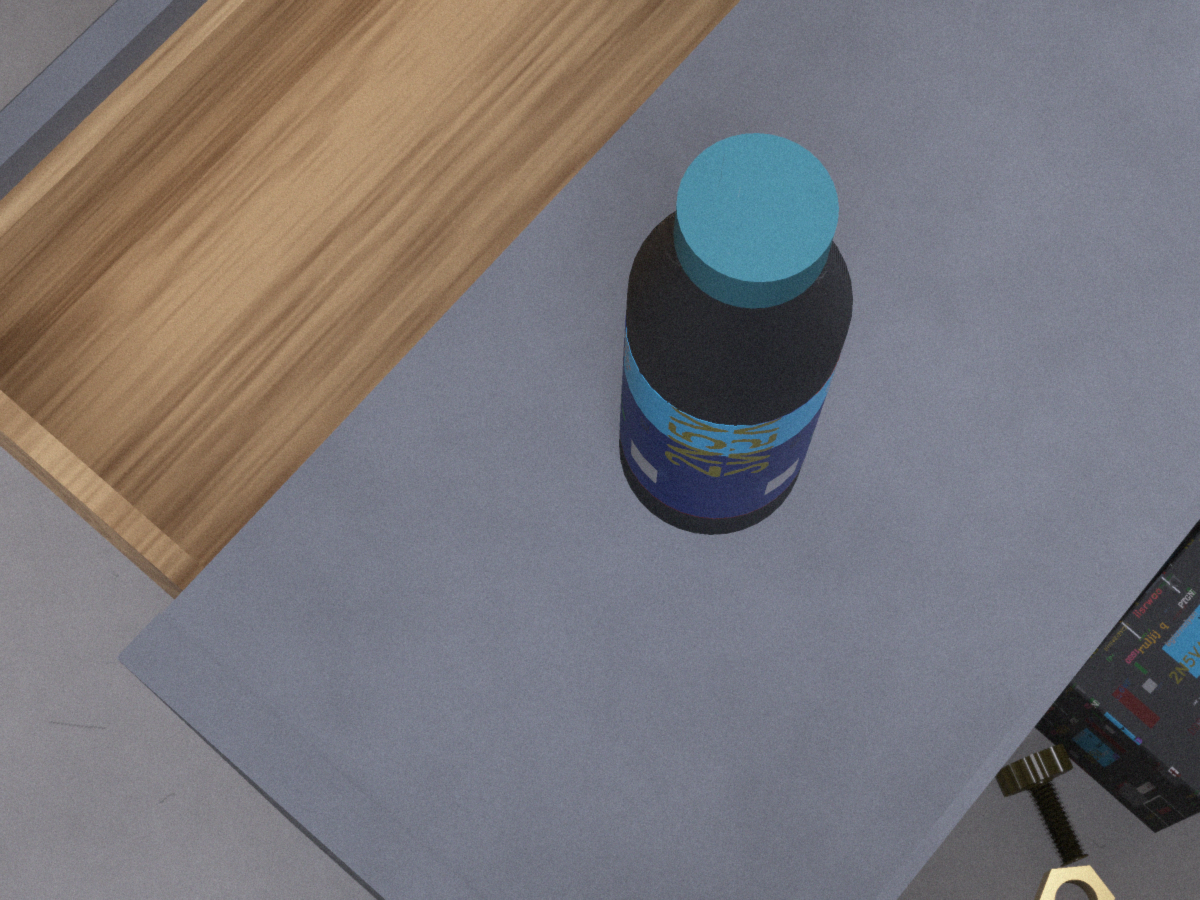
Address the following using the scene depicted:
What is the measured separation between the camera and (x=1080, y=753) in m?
0.789

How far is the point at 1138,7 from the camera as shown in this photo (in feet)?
1.818

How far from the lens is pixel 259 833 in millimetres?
793

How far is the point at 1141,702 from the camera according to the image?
735 millimetres

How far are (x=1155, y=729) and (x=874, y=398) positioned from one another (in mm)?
273

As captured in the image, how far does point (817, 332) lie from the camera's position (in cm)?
40.4

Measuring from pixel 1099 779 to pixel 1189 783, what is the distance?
72 millimetres

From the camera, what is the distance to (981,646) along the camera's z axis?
50.0 cm

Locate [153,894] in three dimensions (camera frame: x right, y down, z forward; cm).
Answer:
(-17.2, 17.1, 78.6)

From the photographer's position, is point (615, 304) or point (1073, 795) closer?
point (615, 304)

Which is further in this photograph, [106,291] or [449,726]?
[106,291]

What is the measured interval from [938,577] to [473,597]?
115 millimetres

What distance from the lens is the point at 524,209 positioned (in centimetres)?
63.9

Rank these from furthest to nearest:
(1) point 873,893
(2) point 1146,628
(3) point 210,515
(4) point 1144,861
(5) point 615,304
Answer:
(4) point 1144,861 > (2) point 1146,628 > (3) point 210,515 > (5) point 615,304 > (1) point 873,893

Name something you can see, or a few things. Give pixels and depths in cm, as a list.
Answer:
- bottle [732, 335]: 39.6 cm

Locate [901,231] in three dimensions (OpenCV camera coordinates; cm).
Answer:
(7.9, -5.7, 53.4)

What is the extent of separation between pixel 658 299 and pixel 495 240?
0.238 meters

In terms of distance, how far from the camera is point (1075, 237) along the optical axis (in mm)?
534
